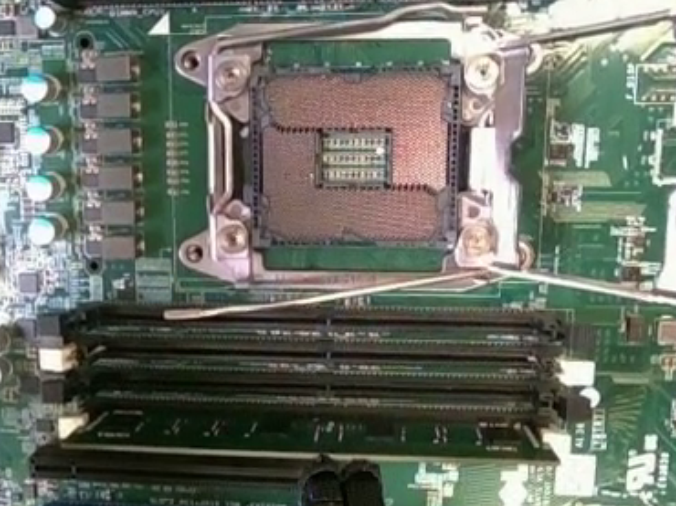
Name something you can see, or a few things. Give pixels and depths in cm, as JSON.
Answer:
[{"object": "motherboard", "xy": [620, 185], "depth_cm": 20.7}, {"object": "ram", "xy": [318, 424], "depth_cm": 21.5}, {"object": "CPU socket", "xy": [349, 159], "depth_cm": 20.8}]

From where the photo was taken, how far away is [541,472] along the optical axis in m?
0.22

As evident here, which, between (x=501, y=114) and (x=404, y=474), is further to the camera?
(x=404, y=474)

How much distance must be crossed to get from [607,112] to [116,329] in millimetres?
156

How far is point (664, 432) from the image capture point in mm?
217

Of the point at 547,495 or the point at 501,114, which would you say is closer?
the point at 501,114

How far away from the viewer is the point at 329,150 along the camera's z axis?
0.21 meters

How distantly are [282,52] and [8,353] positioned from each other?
12.7 centimetres

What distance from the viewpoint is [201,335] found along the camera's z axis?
0.22 meters

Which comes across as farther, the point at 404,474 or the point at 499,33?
the point at 404,474

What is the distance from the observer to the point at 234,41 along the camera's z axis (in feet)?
0.67

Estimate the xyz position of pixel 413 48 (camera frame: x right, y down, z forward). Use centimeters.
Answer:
(2.1, -5.7, 20.4)

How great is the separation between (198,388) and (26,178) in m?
0.08

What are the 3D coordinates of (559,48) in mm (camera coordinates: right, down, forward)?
(60, -56, 203)

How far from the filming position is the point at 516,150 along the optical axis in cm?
19.7

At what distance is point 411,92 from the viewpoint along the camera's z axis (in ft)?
0.67

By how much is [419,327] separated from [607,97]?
0.270 ft

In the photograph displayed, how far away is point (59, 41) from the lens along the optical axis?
0.684 ft
